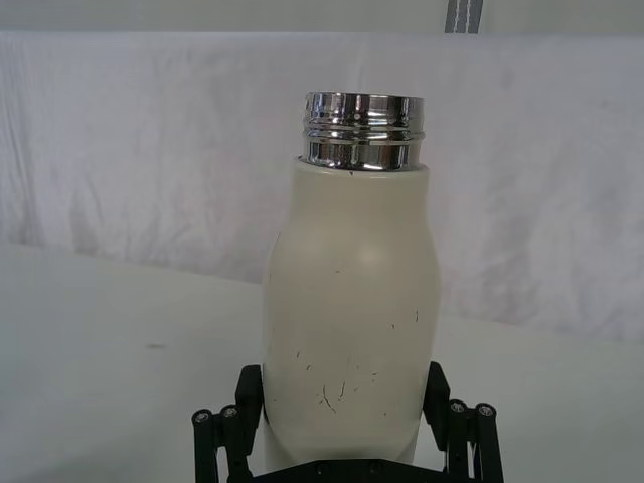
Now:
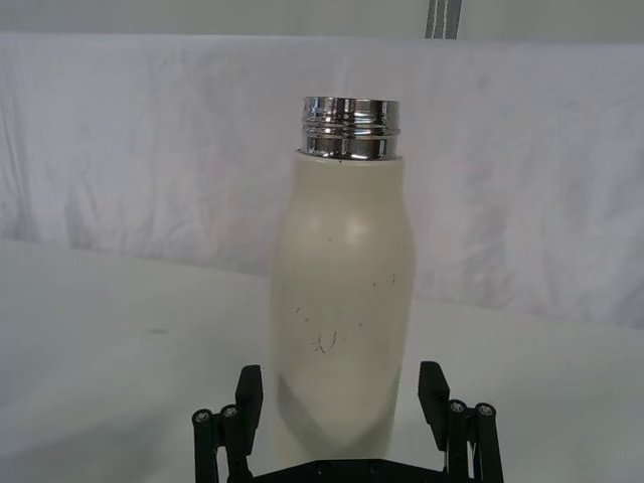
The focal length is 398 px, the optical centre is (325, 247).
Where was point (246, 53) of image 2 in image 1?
[254, 51]
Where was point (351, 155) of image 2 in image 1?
[364, 165]
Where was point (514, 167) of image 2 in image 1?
[541, 172]
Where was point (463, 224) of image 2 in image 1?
[484, 233]
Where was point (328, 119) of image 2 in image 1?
[335, 119]
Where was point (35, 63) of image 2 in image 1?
[40, 62]
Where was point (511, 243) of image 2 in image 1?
[536, 253]
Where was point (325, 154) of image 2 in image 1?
[331, 163]
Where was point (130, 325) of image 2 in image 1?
[127, 338]
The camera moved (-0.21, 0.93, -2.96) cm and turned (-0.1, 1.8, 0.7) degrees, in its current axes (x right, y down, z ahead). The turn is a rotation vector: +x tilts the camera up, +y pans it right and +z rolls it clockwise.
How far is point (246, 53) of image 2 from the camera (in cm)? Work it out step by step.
Same point in image 1: (254, 51)
Lens distortion: small
With the camera's turn undone = (254, 51) rotated by (0.1, -1.8, -0.7) degrees = (239, 50)
Parallax in x = 239 - 246 = -7 px, too small to triangulate
Depth by eye ≈ 51.7 cm
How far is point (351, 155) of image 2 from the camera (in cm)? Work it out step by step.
Same point in image 1: (364, 165)
Lens distortion: small
With the camera's turn undone = (364, 165) rotated by (0.1, -1.8, -0.7) degrees = (350, 164)
Parallax in y = 164 - 155 = 9 px, too small to triangulate
Depth by eye ≈ 13.4 cm
